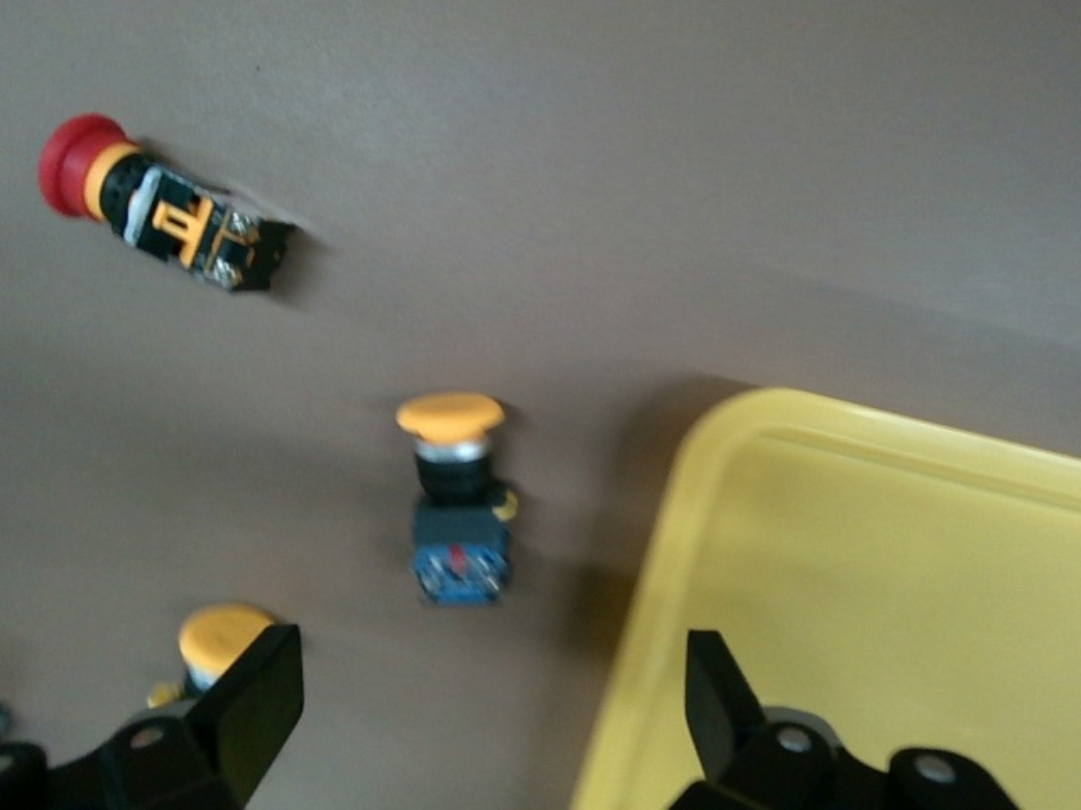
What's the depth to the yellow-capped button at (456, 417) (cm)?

24.0 cm or so.

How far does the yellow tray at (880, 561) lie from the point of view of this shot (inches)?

The camera is 10.6 in from the yellow tray at (880, 561).

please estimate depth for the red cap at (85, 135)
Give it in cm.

Depth: 21.4 cm.

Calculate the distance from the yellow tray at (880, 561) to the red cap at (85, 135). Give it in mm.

I'd say 335 mm.

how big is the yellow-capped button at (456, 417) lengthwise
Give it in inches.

About 1.5 in.

